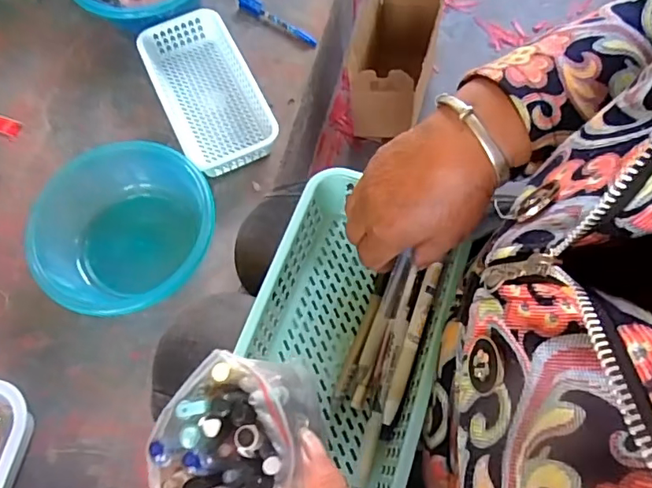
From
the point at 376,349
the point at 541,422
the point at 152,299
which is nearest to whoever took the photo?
the point at 541,422

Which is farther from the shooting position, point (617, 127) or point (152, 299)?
point (152, 299)

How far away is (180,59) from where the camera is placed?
84.4 centimetres

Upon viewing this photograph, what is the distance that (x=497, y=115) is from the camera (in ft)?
0.977

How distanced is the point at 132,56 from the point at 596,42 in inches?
29.43

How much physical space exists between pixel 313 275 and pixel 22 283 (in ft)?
1.650

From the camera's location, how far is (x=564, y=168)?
24.1 cm

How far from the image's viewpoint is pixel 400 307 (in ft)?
1.261

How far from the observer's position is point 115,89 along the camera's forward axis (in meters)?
0.841

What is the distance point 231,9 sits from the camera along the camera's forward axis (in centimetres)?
85.8

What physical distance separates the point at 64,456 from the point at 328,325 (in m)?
0.422

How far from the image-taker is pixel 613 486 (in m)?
0.166

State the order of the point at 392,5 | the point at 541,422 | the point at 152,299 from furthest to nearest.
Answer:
the point at 392,5
the point at 152,299
the point at 541,422

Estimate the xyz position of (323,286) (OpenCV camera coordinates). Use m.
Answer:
(-0.002, 0.033, 0.417)

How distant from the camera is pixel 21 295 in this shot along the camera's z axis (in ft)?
2.282

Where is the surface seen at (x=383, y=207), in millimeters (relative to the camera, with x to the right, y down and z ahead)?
(35, -22, 325)

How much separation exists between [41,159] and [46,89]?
0.428 ft

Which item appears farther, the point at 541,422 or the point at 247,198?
the point at 247,198

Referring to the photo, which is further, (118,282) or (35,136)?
(35,136)

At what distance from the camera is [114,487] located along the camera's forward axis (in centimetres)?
60.4

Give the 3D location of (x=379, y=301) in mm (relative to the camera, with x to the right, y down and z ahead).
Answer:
(40, 43, 395)

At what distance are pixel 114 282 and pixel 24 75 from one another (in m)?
0.404

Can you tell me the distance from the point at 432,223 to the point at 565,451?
0.162 metres
